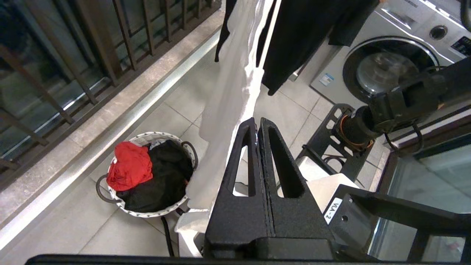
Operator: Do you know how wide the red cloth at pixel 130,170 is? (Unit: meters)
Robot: 0.177 meters
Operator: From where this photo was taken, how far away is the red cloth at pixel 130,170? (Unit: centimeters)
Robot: 98.0 centimeters
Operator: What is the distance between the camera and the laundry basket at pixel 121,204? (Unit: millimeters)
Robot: 968 millimeters
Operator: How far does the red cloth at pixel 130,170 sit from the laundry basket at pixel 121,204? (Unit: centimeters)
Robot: 14.0 centimeters
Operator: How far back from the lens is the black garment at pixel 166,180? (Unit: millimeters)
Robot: 1040 millimeters
